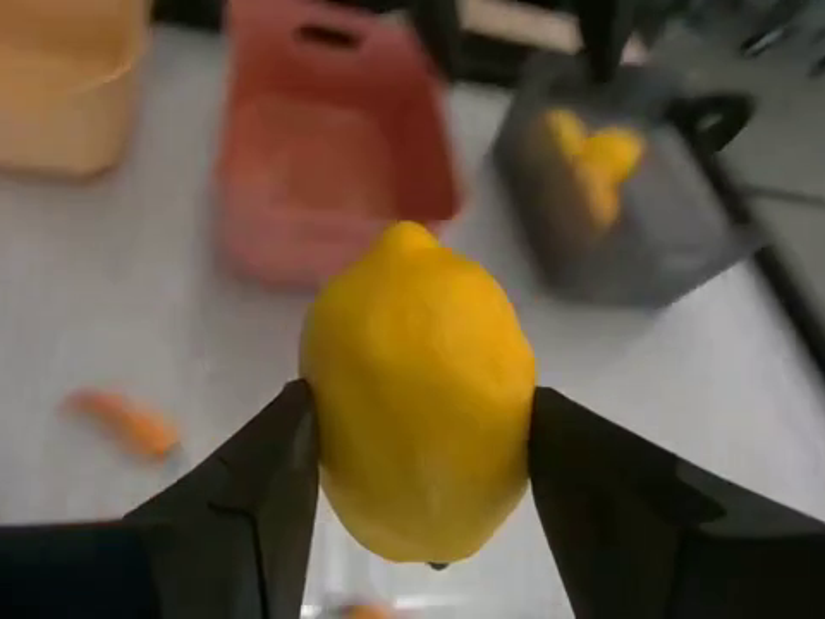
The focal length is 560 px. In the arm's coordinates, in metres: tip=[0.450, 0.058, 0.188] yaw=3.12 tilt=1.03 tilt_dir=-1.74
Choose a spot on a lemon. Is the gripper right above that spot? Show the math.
Lemon: pixel (418, 394)
Where the gripper would land: (424, 409)
Error right in the picture ≈ -0.008 m
Error up in the picture ≈ -0.009 m (measured in the arm's xy plane; from this camera angle, the point appears above the landing spot)
Picture right, in the arm's axes = (cos(yaw), sin(yaw)) = (cos(3.12), sin(3.12)) = (-1.000, 0.022)
Picture up, in the arm's axes = (-sin(yaw), cos(yaw)) = (-0.022, -1.000)
Move = error right × picture right + error up × picture up = -0.008 × (-1.000, 0.022) + (-0.009) × (-0.022, -1.000) = (0.008, 0.009) m
Goal = tip + move = (0.450, 0.058) + (0.008, 0.009) = (0.458, 0.067) m
Distance to move = √(0.008² + 0.009²) = 0.012 m
Lined up (within 0.02 m)? 0.012 < 0.02, so yes
